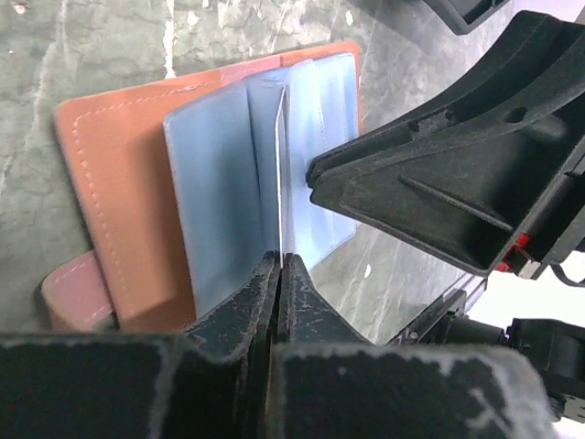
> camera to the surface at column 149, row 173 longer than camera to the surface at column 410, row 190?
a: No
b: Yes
a
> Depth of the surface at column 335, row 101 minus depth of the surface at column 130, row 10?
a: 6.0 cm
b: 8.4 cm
b
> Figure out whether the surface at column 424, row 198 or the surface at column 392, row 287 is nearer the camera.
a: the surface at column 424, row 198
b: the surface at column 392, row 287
a
